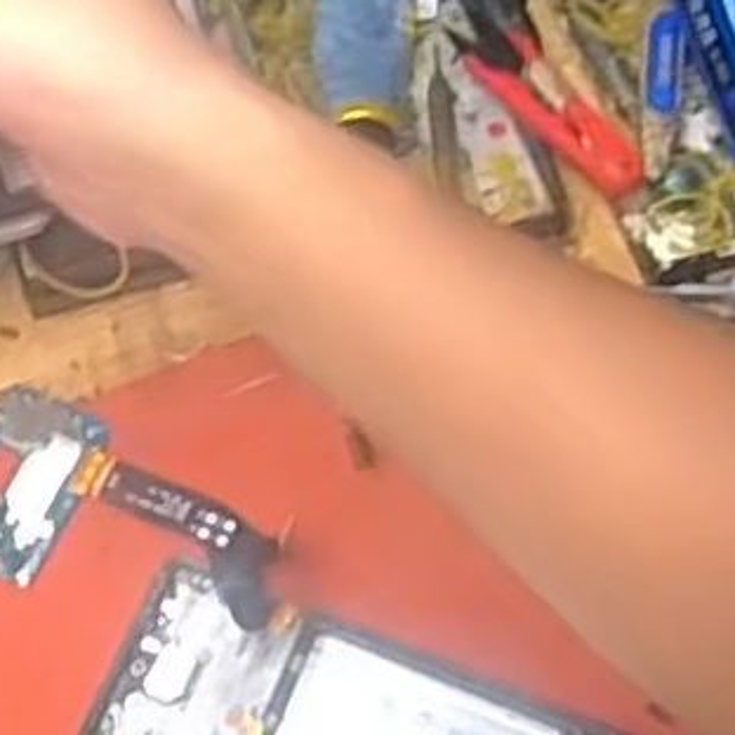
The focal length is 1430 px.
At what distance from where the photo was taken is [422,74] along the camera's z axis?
1.822 ft

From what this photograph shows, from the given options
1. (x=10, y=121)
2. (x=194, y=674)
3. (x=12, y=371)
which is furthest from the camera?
(x=12, y=371)

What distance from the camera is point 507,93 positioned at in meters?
0.535

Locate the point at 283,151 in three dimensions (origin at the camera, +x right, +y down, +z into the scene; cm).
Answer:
(-2.0, -5.1, 33.8)

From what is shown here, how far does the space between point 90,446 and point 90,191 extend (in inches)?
5.55

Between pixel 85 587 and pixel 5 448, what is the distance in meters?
0.058

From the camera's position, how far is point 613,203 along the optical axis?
20.78 inches

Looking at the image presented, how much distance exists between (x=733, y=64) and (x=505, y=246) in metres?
0.219

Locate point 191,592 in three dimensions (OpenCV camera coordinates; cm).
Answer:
(-5.7, 7.2, 45.8)

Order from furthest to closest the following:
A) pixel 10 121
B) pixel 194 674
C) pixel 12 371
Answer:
pixel 12 371 > pixel 194 674 > pixel 10 121

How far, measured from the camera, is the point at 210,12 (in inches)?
21.30

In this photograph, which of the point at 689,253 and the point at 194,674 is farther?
the point at 689,253

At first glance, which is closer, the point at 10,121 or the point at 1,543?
the point at 10,121

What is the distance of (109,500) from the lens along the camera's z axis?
471mm

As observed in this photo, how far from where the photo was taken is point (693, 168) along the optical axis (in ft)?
1.732

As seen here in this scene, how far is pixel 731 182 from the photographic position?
1.745 feet

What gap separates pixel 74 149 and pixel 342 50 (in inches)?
8.36

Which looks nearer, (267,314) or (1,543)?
(267,314)

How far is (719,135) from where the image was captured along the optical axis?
53.9 cm

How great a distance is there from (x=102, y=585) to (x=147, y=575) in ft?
0.049

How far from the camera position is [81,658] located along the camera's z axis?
44.6 centimetres

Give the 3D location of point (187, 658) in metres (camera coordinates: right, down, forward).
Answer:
(-0.057, 0.091, 0.446)
